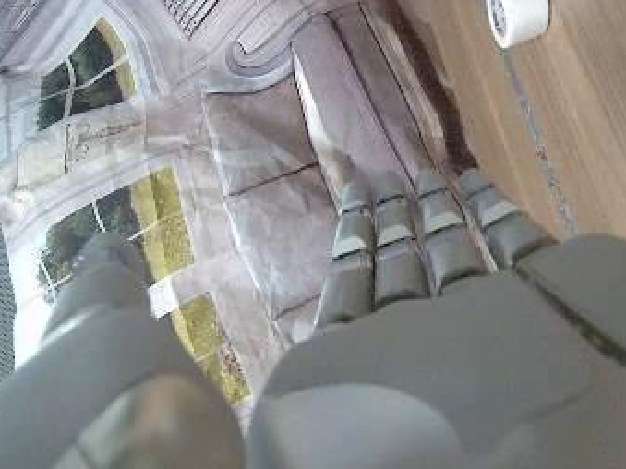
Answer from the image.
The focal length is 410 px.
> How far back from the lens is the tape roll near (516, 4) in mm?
230
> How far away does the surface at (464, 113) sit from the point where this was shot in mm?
542
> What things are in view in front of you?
Grey robot hand, creased printed sheet, white roll, wooden surface.
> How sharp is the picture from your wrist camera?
It is a little soft and grainy, with fine details blurred.
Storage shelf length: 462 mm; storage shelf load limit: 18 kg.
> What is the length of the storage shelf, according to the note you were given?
462 mm
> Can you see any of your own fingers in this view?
Yes, several grey ones.
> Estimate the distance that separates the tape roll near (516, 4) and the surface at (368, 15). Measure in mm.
417
